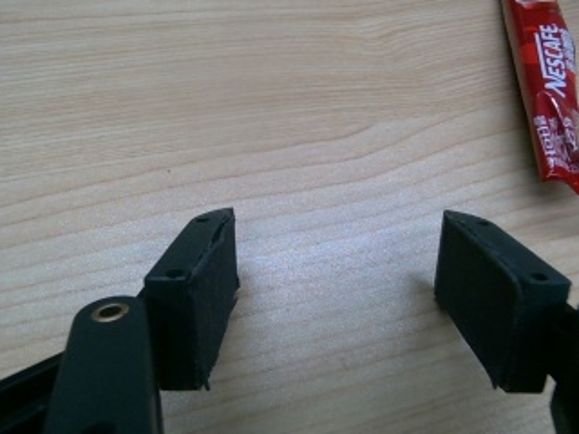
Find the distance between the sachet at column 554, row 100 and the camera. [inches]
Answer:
5.1
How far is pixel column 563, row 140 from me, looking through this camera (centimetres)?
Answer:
12.2
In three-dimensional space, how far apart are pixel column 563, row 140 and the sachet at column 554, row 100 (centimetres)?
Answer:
1.6
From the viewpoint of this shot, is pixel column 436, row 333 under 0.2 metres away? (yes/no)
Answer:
yes
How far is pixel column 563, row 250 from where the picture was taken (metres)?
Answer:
0.115
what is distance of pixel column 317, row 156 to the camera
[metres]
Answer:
0.133
